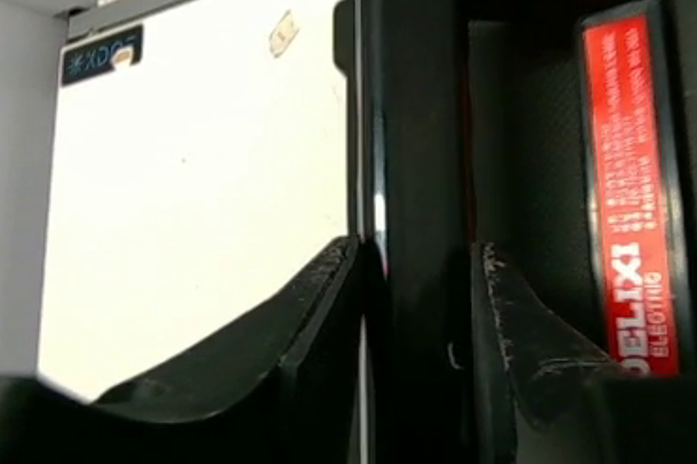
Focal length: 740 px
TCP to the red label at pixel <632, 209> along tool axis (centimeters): 1.7
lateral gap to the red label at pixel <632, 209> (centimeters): right 4.7
